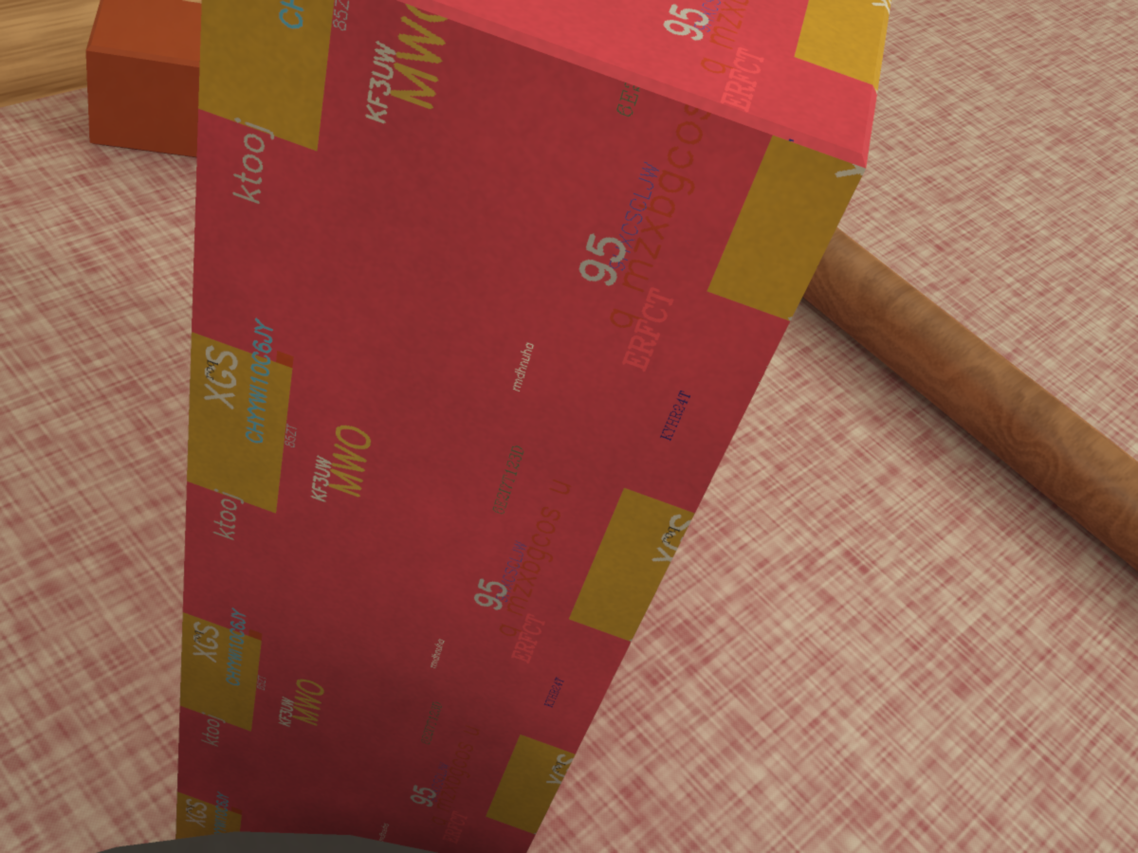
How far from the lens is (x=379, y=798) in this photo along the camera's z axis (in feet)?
0.719

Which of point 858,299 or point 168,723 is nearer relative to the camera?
point 168,723

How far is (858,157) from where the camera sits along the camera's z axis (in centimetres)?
11.5

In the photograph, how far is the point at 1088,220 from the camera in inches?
20.15

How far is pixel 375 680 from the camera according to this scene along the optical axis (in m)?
0.194

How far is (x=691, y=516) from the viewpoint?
5.97 inches

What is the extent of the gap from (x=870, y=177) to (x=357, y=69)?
0.403 metres

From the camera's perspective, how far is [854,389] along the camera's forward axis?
405 millimetres

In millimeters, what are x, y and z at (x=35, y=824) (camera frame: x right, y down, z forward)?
(-107, 80, 252)

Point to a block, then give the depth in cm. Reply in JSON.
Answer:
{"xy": [145, 75], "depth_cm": 38.0}

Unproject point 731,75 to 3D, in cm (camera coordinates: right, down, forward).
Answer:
(1.5, -3.3, 11.9)

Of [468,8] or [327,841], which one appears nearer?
[468,8]

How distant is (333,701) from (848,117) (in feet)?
0.418

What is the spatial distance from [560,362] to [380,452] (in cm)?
3.1

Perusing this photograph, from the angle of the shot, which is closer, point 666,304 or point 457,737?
point 666,304

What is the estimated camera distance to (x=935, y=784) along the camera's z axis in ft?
1.017

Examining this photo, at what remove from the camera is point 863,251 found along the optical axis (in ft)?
1.355

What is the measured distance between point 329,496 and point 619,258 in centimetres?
5.9
